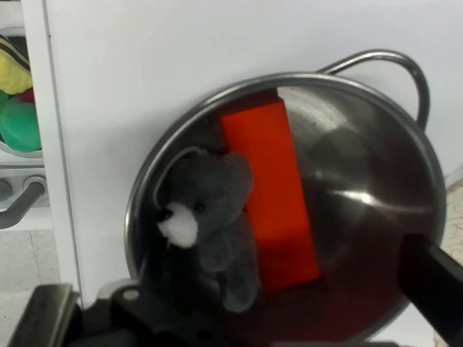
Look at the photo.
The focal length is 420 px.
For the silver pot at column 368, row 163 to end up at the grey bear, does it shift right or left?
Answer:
left
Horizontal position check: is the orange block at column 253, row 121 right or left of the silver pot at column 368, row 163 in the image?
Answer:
left
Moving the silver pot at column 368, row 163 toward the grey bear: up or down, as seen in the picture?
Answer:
down
